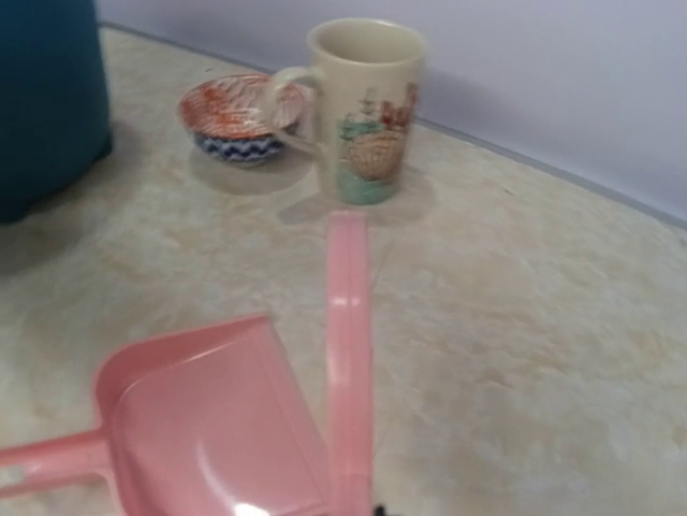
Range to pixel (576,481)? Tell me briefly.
The camera sees pixel (576,481) at a depth of 12.2 in.
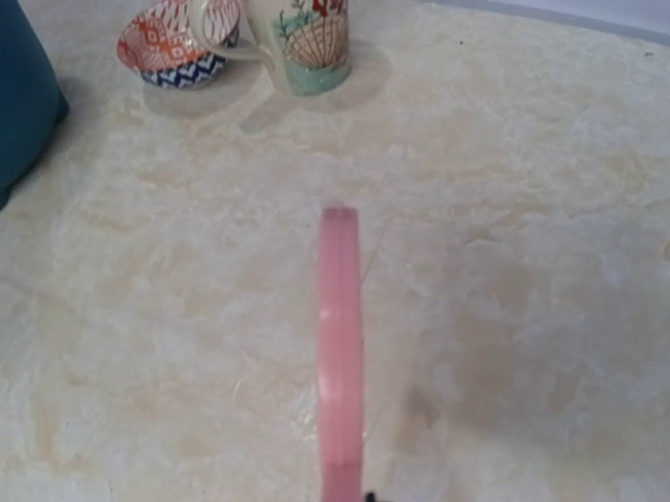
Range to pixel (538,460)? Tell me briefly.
The camera sees pixel (538,460) at a depth of 11.2 in.
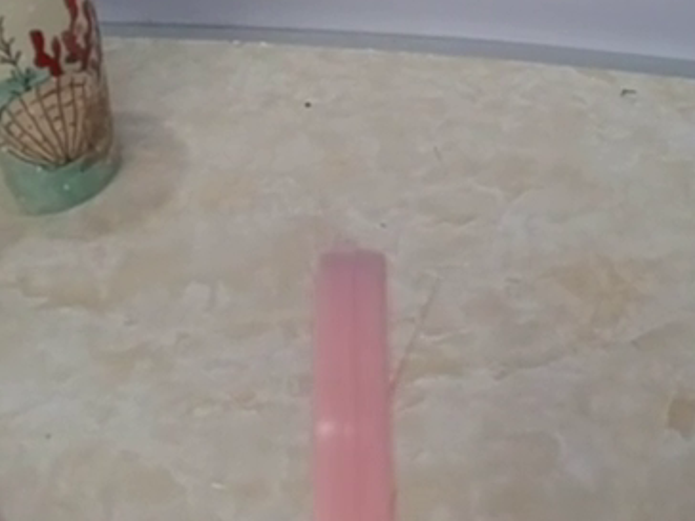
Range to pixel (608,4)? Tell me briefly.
The camera sees pixel (608,4) at a depth of 22.1 in.
